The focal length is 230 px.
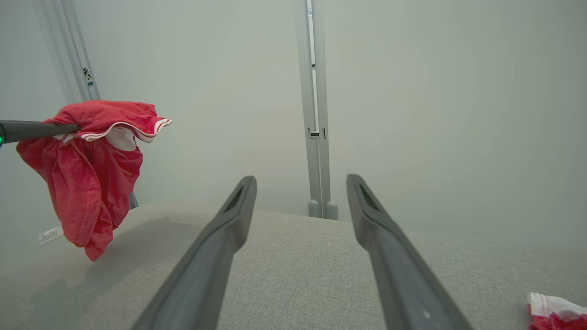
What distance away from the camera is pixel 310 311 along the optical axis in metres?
0.271

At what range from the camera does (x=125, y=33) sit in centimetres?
89.7

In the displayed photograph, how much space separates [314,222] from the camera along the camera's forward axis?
479 millimetres

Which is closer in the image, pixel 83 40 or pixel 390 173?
pixel 390 173

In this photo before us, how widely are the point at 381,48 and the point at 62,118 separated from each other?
681 mm

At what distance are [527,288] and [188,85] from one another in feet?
3.370

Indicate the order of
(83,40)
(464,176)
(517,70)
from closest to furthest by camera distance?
(517,70), (464,176), (83,40)

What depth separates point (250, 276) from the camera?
332 millimetres

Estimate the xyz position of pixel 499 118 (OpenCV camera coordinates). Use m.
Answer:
(0.515, -0.116, 0.550)

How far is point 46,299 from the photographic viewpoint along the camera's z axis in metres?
0.328

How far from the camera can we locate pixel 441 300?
0.183 feet

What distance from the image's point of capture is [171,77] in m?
0.881

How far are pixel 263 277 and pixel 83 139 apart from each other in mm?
342

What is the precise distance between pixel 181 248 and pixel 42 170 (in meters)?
0.240

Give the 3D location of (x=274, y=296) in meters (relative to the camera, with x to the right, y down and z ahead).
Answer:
(-0.024, 0.173, 0.295)

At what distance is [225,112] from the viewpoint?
84.4cm

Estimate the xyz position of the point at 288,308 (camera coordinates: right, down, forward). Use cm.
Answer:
(-0.6, 17.7, 27.6)

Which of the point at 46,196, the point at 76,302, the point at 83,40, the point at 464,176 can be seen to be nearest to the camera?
the point at 76,302

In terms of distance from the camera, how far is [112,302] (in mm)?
310

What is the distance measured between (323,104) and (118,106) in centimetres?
52.1

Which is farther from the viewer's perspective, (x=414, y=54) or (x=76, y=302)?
(x=414, y=54)

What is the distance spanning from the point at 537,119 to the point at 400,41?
0.381 m

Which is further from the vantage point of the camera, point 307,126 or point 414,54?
point 307,126
